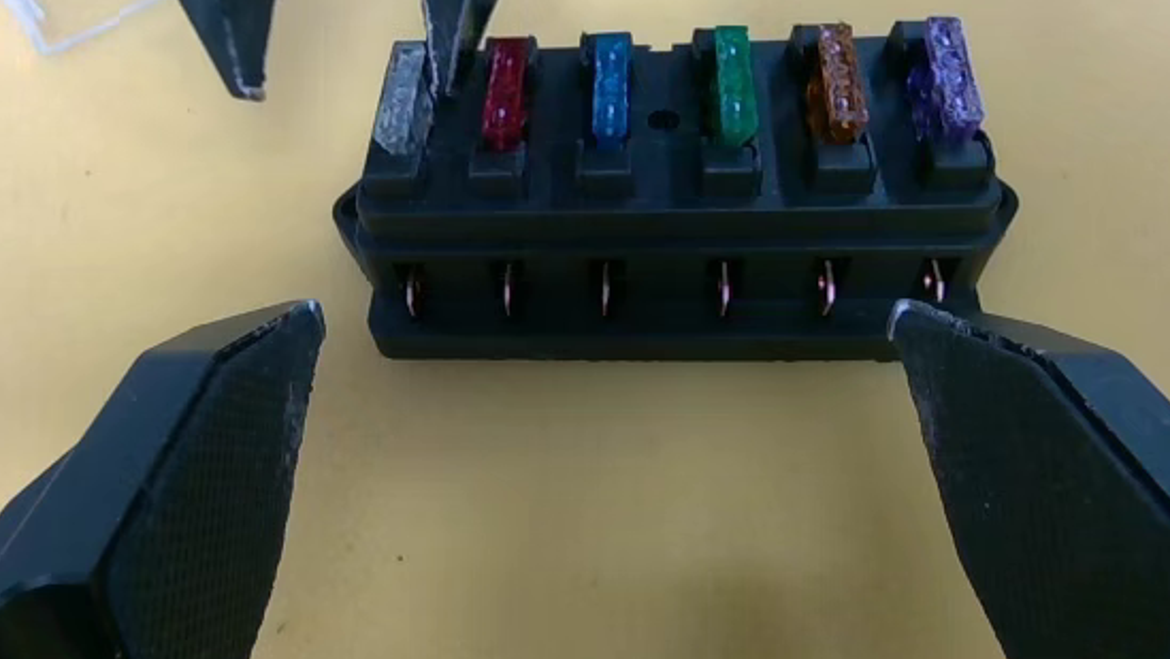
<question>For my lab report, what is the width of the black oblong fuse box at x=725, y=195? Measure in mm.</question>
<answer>52 mm</answer>
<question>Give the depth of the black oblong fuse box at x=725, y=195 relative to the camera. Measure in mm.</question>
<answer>123 mm</answer>
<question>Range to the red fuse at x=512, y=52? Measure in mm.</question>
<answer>134 mm</answer>
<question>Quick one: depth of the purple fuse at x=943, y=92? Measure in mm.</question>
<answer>119 mm</answer>
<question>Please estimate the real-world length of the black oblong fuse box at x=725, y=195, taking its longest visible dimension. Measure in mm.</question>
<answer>108 mm</answer>
